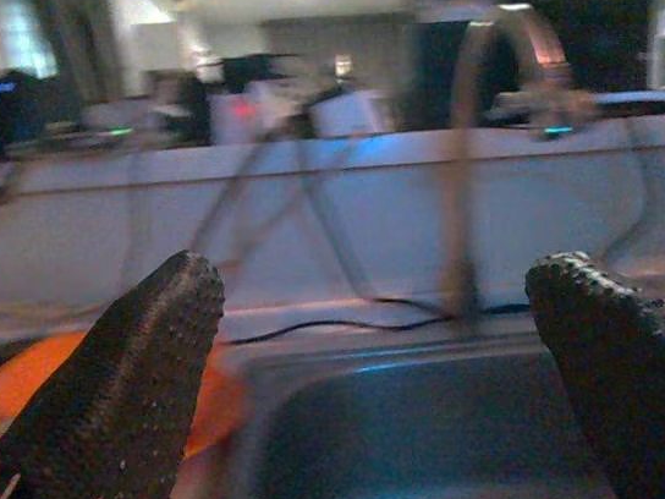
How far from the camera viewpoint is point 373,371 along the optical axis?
1.705ft

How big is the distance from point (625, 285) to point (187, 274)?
0.073 meters

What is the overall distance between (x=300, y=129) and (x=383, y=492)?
0.409m

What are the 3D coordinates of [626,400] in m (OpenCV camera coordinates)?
(0.043, 0.022, 0.072)

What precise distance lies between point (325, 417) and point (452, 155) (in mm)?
317

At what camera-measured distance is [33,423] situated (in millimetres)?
59

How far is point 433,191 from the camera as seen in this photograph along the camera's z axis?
57.7 centimetres

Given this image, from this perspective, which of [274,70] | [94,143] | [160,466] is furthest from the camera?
[274,70]

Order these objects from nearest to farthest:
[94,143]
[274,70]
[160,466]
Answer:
1. [160,466]
2. [94,143]
3. [274,70]

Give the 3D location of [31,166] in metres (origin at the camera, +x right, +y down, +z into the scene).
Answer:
(-0.339, -0.093, 0.549)

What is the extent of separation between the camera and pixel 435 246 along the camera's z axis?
59.2cm

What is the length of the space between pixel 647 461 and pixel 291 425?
0.425 meters

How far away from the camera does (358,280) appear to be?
0.598m

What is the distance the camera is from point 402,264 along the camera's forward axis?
0.596 meters

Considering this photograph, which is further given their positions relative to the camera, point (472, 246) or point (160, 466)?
point (472, 246)

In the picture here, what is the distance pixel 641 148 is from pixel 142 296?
65.2 cm

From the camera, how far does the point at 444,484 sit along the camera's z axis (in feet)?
1.783

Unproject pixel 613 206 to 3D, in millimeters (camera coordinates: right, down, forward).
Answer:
(343, -53, 594)

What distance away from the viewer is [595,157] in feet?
1.899

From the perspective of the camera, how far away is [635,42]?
24.18 inches

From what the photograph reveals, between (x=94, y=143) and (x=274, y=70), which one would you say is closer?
(x=94, y=143)

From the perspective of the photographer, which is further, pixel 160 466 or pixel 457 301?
pixel 457 301

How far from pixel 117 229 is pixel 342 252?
10.35 inches
